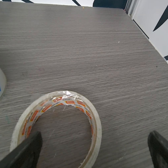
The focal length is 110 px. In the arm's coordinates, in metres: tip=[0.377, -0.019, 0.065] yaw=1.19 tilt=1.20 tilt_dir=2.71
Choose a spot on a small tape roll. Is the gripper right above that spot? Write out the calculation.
Small tape roll: pixel (98, 127)
Going straight down, the gripper lands at: (90, 145)
Gap right in the image ≈ 0.009 m
Gap up in the image ≈ 0.016 m
Image right, in the arm's axes = (cos(yaw), sin(yaw)) = (cos(1.19), sin(1.19)) = (0.372, 0.928)
Image up, in the arm's axes = (-sin(yaw), cos(yaw)) = (-0.928, 0.372)
Move = gap right × image right + gap up × image up = 0.009 × (0.372, 0.928) + 0.016 × (-0.928, 0.372) = (-0.012, 0.014) m
Goal = tip + move = (0.377, -0.019) + (-0.012, 0.014) = (0.365, -0.005) m
Length of the move = √((-0.012)² + 0.014²) = 0.018 m
Lined up (within 0.02 m)? 0.018 < 0.02, so yes
